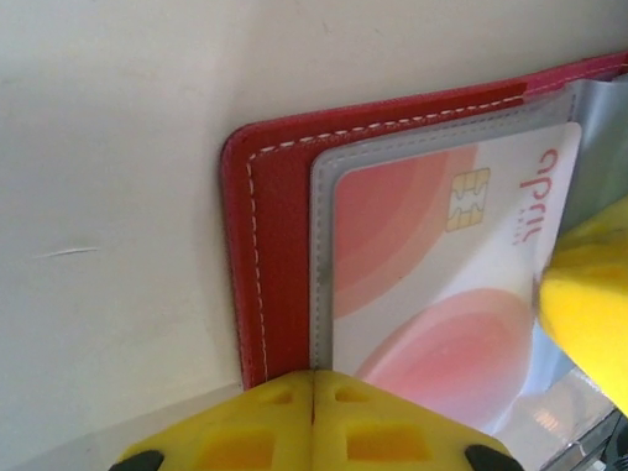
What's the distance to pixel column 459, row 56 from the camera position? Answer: I'd estimate 8.5 cm.
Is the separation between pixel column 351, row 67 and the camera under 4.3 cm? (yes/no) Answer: no
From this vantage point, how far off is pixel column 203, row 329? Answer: About 7.8 cm from the camera.
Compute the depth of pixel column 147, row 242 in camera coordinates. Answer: The camera is 6.6 cm from pixel column 147, row 242.
